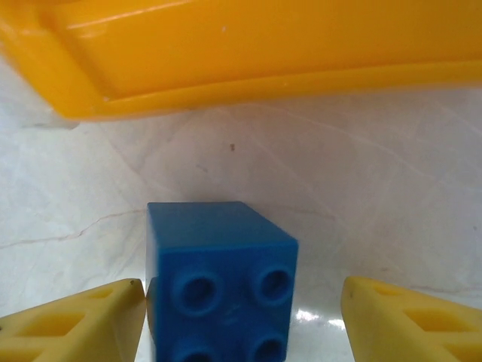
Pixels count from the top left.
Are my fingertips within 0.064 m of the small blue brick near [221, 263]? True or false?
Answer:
true
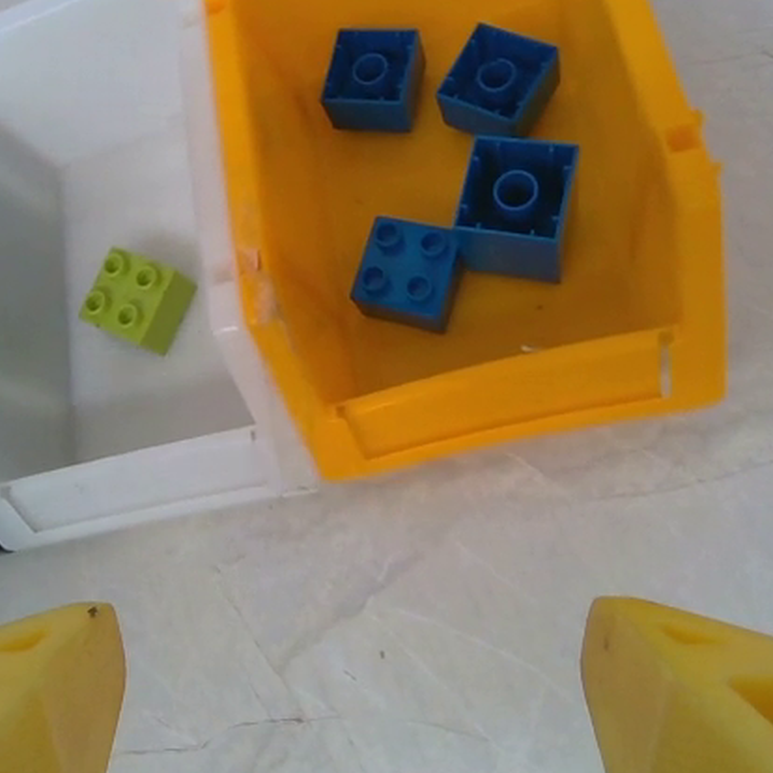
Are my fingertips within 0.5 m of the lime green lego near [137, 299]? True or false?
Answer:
true
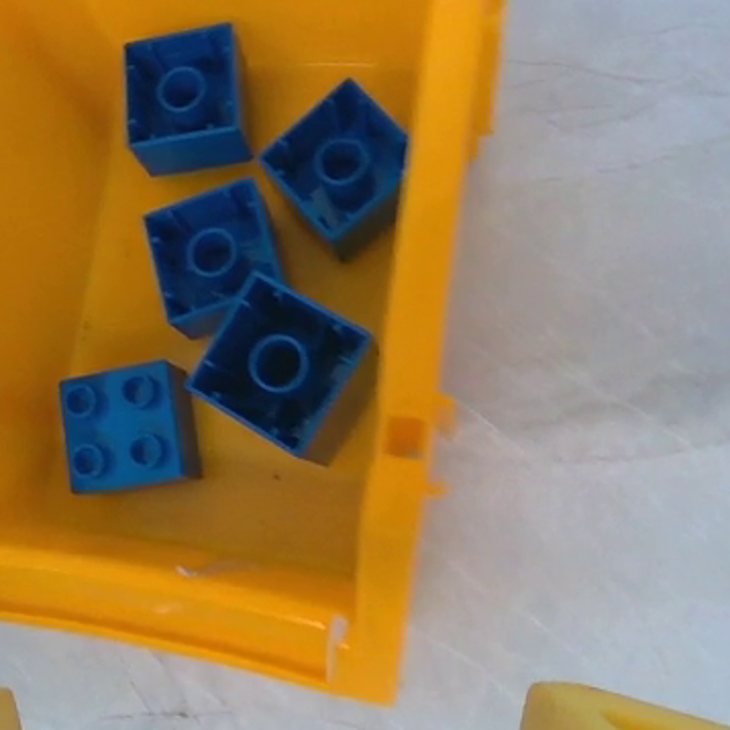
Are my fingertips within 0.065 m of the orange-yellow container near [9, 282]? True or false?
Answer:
false
